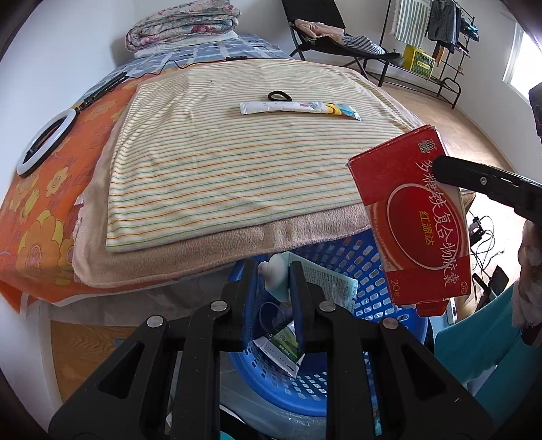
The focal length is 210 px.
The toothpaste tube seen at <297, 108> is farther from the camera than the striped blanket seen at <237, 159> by 2 inches.
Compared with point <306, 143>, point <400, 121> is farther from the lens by 4 inches.
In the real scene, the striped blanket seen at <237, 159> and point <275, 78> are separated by 11 inches, point to point.
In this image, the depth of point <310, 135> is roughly 10 inches.
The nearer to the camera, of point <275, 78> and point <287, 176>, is point <287, 176>.
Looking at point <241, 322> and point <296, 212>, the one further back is point <296, 212>.
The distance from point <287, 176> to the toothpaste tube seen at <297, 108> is 5 inches.
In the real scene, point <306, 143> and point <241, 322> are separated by 9 inches, point to point.
